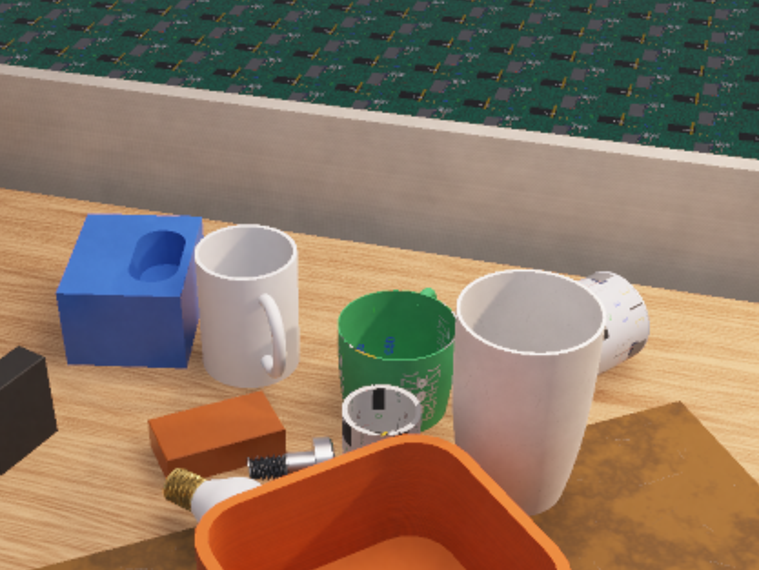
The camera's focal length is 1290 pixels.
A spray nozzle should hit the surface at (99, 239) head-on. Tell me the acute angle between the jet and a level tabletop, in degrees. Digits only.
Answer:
90
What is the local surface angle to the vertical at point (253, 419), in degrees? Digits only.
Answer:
90
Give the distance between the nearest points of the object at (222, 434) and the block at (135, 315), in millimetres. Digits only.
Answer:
83
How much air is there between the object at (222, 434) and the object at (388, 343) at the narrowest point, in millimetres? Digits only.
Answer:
58
